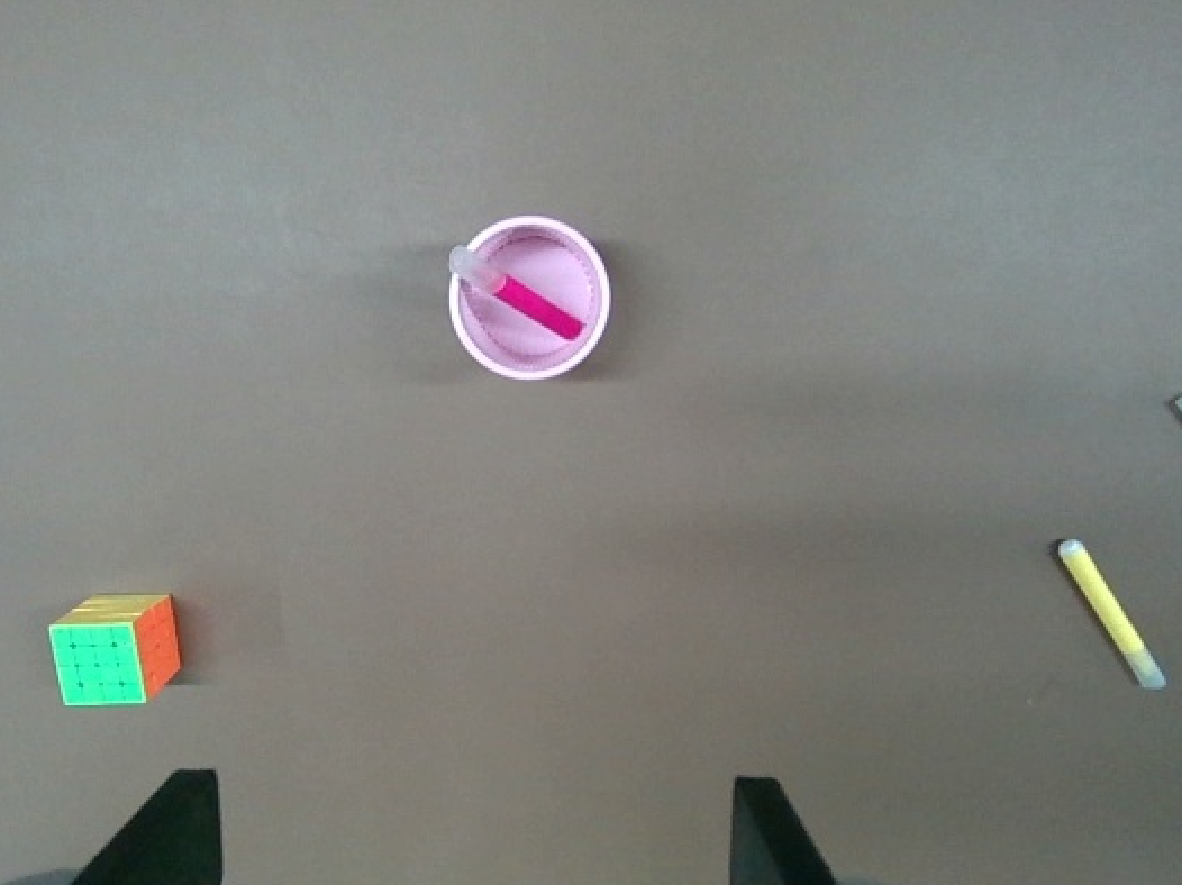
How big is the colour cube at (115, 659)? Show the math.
Actual span ≈ 7.5 cm
Edge pixels: (110, 597), (119, 702)
Span in the image = √((119 - 110)² + (702 - 597)²) = 105 px
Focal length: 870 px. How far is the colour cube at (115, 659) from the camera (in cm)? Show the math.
Depth = focal length × actual span / span in the image = 870 × 7.5 / 105 = 62.1 cm
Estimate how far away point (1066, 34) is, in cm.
53.3
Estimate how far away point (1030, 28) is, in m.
0.53
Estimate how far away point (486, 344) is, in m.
0.53
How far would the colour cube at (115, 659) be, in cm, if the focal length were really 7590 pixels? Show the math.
Depth = focal length × actual span / span in the image = 7590 × 7.5 / 105 = 542.1 cm
